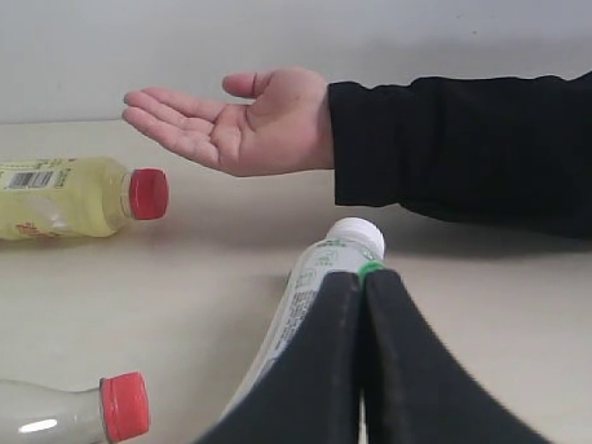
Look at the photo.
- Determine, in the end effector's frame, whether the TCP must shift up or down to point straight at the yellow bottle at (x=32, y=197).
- In the gripper's own frame, the vertical direction toward the yellow bottle at (x=32, y=197) is down.
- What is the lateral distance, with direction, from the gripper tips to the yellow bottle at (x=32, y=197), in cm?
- Probably 23.7 centimeters to the left.
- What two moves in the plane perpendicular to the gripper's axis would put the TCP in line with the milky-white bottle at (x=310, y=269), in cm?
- Shift 2.4 centimeters to the left and 12.2 centimeters down.
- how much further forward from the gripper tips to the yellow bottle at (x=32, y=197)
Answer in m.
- Around 0.336 meters forward.
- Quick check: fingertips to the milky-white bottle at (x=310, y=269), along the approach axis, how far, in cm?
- About 21.3 centimeters, forward only.
